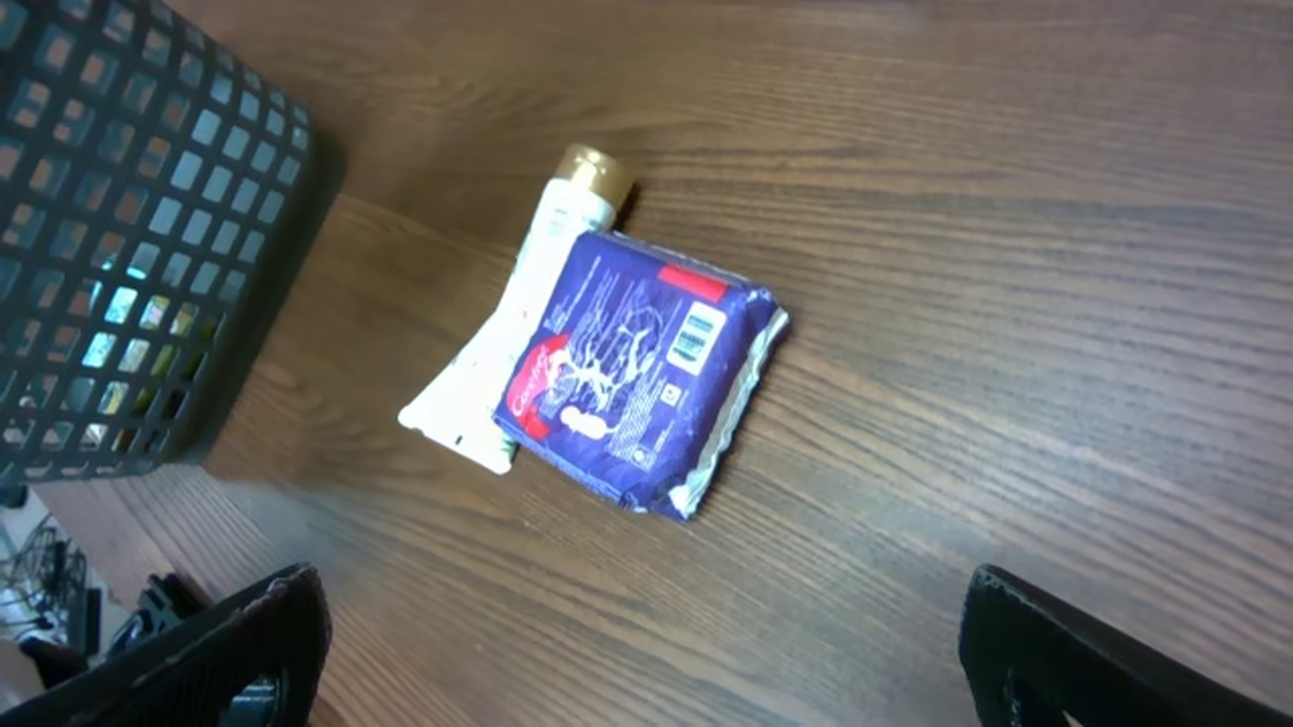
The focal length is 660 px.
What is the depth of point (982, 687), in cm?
8.9
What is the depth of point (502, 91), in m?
0.515
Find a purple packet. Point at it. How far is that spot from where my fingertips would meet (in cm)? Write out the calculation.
Where the fingertips would meet: at (639, 600), depth ≈ 9.5 cm
Purple packet: at (635, 376), depth ≈ 33.5 cm
Ahead = object depth − fingertip depth = 33.5 − 9.5 = 24.0 cm
Right of the fingertips ≈ -0.2 cm
Down from the fingertips ≈ -2.6 cm
Total distance = √(ahead² + right² + down²) = √(24.0² + (-0.2)² + (-2.6)²) = 24.1 cm
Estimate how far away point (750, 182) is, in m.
0.396
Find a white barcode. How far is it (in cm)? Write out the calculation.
Position in the image: (702, 324)
Opposite edges: (681, 369), (711, 307)
Apparent size = √((711 − 681)² + (369 − 307)²) = 69 px
Real size ≈ 3.4 cm
Distance from the camera = focal length × real size ÷ apparent size = 660 × 3.4 ÷ 69 = 32.5 cm
